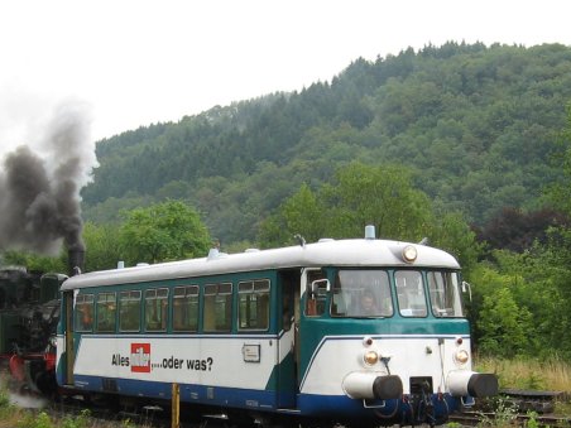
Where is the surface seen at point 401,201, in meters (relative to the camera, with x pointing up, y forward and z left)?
(0.70, 64.44, -6.91)

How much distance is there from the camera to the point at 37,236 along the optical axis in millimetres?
29283

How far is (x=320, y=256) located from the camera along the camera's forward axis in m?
14.7

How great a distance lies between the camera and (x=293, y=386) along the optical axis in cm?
1475

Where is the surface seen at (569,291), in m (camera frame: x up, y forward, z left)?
(-2.04, 27.98, -7.38)

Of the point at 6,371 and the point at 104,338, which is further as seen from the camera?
the point at 6,371

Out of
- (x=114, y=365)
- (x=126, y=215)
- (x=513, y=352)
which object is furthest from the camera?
(x=126, y=215)

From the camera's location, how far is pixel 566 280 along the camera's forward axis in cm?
2802

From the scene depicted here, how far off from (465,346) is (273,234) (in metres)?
49.5

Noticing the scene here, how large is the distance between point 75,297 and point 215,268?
5.64 meters

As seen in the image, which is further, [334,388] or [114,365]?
[114,365]

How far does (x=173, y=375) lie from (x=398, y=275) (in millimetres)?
4659

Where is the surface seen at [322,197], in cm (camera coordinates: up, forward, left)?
(99, 6701, -231)

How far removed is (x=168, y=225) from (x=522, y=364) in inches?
1648

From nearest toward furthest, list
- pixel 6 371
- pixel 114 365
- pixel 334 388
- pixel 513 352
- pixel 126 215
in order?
pixel 334 388, pixel 114 365, pixel 6 371, pixel 513 352, pixel 126 215

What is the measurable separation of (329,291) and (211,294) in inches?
109

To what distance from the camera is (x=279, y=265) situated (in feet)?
49.6

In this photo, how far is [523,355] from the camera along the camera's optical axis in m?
34.2

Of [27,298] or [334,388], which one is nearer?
[334,388]

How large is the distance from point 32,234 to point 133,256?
37.6 metres

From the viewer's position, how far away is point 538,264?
101 feet

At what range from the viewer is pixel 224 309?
1630 centimetres

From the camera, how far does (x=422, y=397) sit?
14.5 metres
